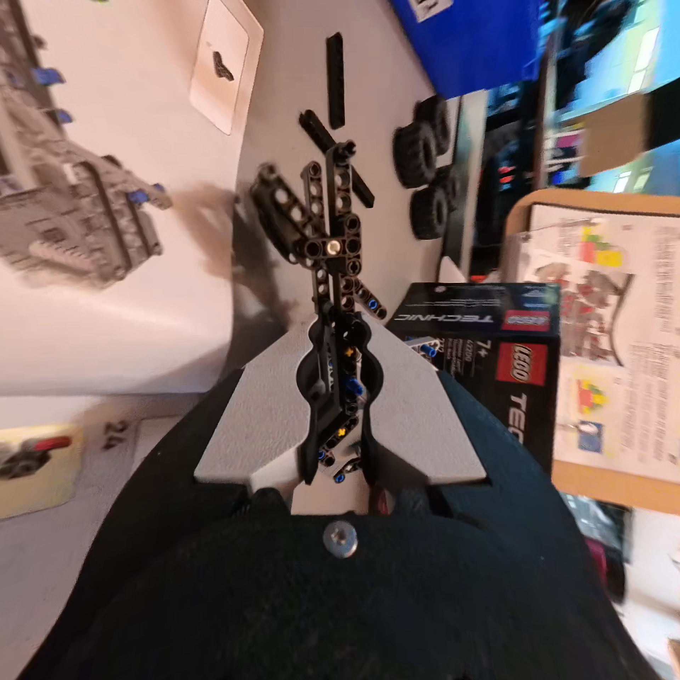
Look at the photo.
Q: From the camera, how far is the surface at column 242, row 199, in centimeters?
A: About 14.6 centimeters from the camera.
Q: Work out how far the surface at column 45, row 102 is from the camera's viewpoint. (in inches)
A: 3.5 inches from the camera.
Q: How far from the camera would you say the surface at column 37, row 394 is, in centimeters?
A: Close to 9.0 centimeters.
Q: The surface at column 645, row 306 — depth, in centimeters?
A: It's about 30.8 centimeters away.
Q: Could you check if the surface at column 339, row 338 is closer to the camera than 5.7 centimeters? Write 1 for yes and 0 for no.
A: 0
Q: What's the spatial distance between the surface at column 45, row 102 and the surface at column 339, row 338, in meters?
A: Estimated: 0.126 meters.
